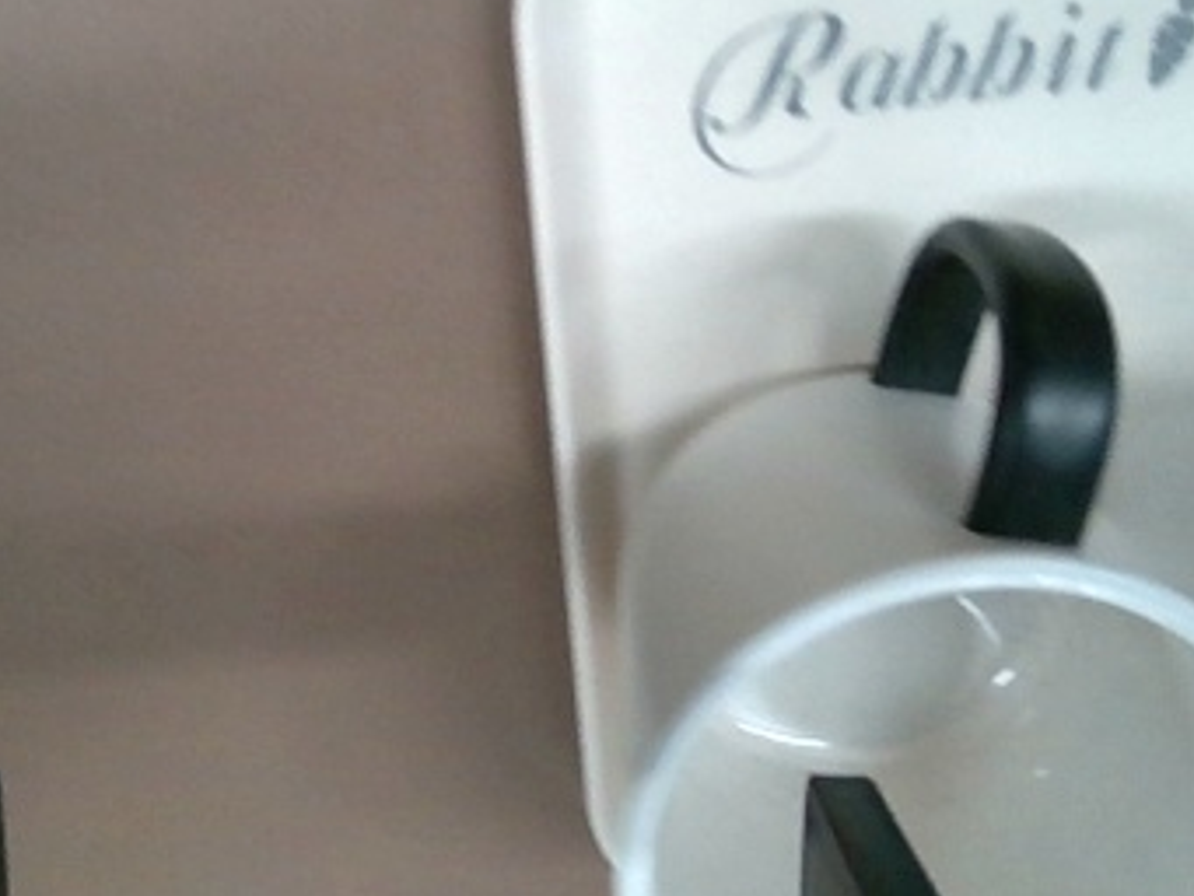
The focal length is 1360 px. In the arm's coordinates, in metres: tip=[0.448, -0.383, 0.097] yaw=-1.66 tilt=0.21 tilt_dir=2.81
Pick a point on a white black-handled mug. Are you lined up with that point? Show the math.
White black-handled mug: pixel (971, 866)
Going straight down, the gripper lands at: (461, 499)
Gap right in the image: about 0.092 m
Gap up in the image: about -0.054 m
Image right, in the arm's axes = (cos(yaw), sin(yaw)) = (cos(-1.66), sin(-1.66)) = (-0.089, -0.996)
Image up, in the arm's axes = (-sin(yaw), cos(yaw)) = (0.996, -0.089)
Move = gap right * image right + gap up * image up = 0.092 * (-0.089, -0.996) + (-0.054) * (0.996, -0.089) = (-0.062, -0.087) m
Target = tip + move = (0.448, -0.383) + (-0.062, -0.087) = (0.386, -0.470) m
Distance to move = sqrt((-0.062)^2 + (-0.087)^2) = 0.107 m
Lined up (within 0.02 m)? 0.107 >= 0.02, so no
